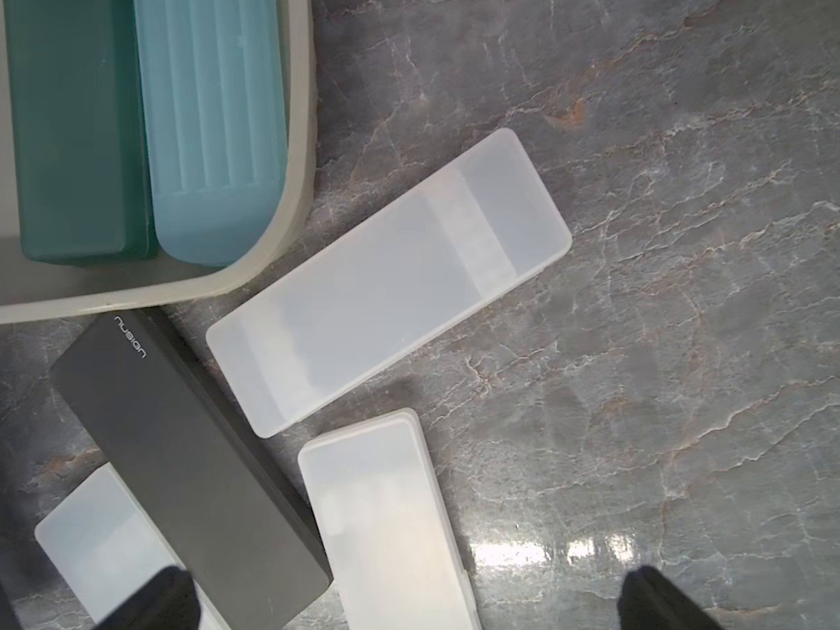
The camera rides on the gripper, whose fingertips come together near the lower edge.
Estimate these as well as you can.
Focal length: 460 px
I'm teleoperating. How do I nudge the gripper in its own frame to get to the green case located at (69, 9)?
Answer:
0.182 meters to the left, then 0.125 meters up, then 0.232 meters forward
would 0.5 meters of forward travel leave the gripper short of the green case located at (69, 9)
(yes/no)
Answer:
no
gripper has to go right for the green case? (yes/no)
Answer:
no
